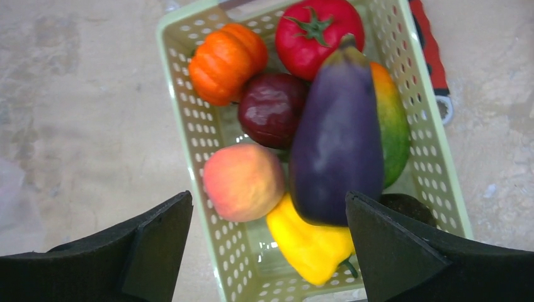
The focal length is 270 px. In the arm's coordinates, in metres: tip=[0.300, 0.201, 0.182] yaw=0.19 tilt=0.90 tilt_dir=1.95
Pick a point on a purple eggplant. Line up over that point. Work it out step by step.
Purple eggplant: at (336, 155)
Going straight down, the gripper lands at: (288, 194)
Gap right in the image: about 0.036 m
Gap up in the image: about 0.029 m
Image right, in the arm's axes = (cos(yaw), sin(yaw)) = (cos(0.19), sin(0.19)) = (0.982, 0.189)
Image up, in the arm's axes = (-sin(yaw), cos(yaw)) = (-0.189, 0.982)
Move = gap right * image right + gap up * image up = 0.036 * (0.982, 0.189) + 0.029 * (-0.189, 0.982) = (0.030, 0.035) m
Target = tip + move = (0.300, 0.201) + (0.030, 0.035) = (0.330, 0.236) m
Length of the move = sqrt(0.030^2 + 0.035^2) = 0.046 m
Lined up before the move (within 0.02 m)? 0.046 >= 0.02, so no
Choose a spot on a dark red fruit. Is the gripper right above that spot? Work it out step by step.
Dark red fruit: at (275, 94)
Going straight down, the gripper lands at: (288, 194)
Gap right in the image: about -0.015 m
Gap up in the image: about 0.085 m
Image right, in the arm's axes = (cos(yaw), sin(yaw)) = (cos(0.19), sin(0.19)) = (0.982, 0.189)
Image up, in the arm's axes = (-sin(yaw), cos(yaw)) = (-0.189, 0.982)
Move = gap right * image right + gap up * image up = -0.015 * (0.982, 0.189) + 0.085 * (-0.189, 0.982) = (-0.031, 0.081) m
Target = tip + move = (0.300, 0.201) + (-0.031, 0.081) = (0.269, 0.282) m
Length of the move = sqrt((-0.031)^2 + 0.081^2) = 0.087 m
Lined up (within 0.02 m)? 0.087 >= 0.02, so no
